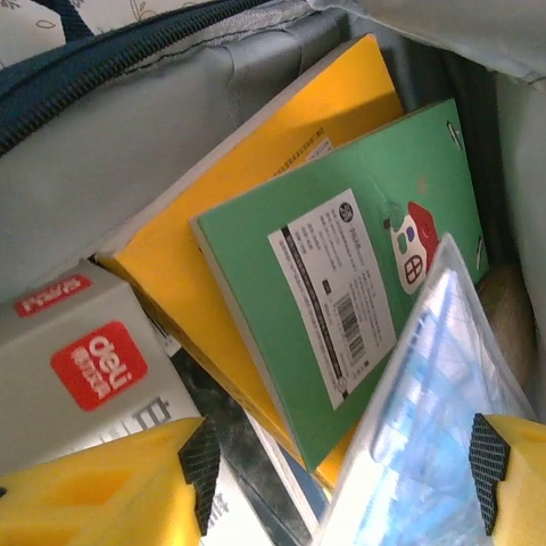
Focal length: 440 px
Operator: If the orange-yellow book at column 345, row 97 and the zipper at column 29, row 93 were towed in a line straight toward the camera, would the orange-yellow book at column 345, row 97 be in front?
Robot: no
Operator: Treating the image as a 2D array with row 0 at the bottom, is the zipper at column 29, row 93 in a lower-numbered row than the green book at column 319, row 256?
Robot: no
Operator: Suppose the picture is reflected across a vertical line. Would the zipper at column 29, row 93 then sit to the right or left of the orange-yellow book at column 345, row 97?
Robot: right
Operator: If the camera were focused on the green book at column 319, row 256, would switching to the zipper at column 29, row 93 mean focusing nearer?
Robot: yes
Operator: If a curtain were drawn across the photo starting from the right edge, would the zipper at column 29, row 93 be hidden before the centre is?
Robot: no
